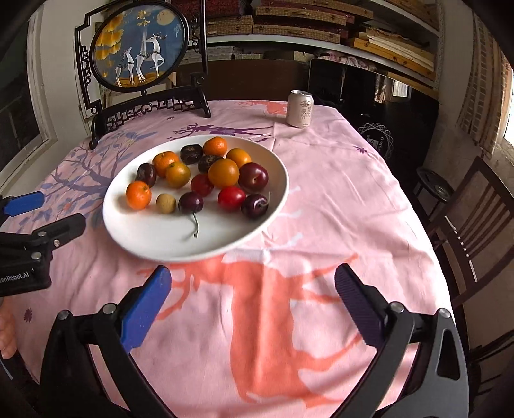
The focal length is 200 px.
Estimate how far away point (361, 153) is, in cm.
35.7
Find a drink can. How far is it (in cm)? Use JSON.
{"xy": [299, 108], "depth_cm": 42.4}
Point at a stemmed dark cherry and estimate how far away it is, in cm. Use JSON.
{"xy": [190, 203], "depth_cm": 22.3}
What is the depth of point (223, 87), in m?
1.04
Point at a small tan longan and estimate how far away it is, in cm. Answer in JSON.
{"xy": [166, 203], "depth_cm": 22.6}
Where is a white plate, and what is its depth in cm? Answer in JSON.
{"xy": [154, 238], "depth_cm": 20.8}
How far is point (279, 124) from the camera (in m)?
0.46
